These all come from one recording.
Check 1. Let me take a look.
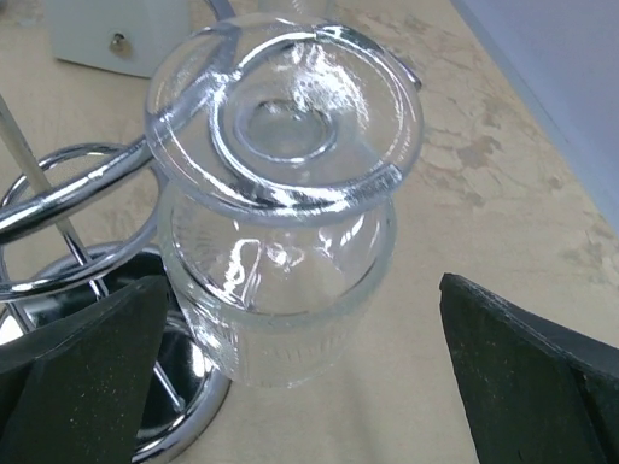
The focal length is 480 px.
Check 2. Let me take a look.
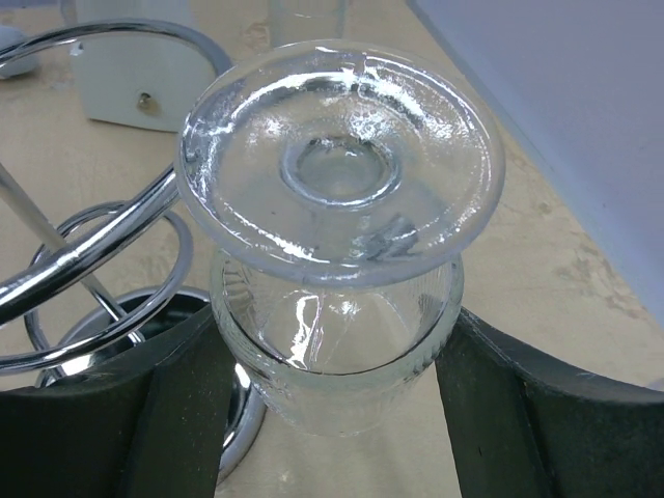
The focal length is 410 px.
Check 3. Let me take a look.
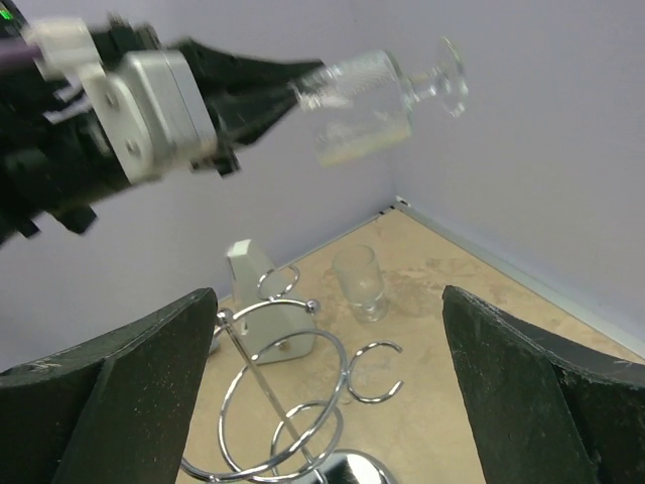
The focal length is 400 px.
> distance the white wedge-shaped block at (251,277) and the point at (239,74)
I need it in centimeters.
Around 35.6 cm, point to point.
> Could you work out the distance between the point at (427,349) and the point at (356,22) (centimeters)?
Best guess: 61.7 cm.
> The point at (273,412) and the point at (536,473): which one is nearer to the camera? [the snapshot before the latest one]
The point at (536,473) is closest.
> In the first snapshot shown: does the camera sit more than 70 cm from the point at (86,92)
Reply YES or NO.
NO
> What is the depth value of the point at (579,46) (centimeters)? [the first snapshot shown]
About 43.4 cm from the camera.
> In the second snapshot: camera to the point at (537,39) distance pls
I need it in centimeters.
It's about 43.2 cm away.
